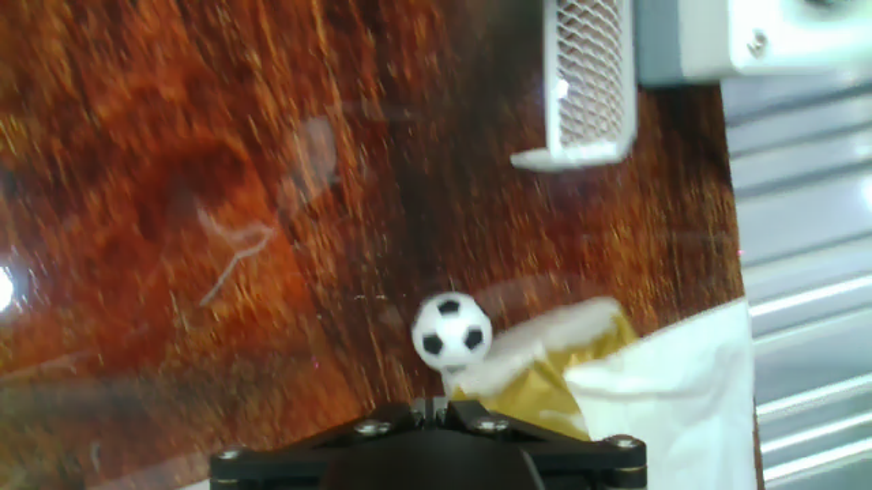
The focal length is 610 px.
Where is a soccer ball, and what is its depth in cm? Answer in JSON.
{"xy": [453, 332], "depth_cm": 27.2}
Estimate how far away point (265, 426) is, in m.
0.290
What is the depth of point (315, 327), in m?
0.285
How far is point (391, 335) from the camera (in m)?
0.291
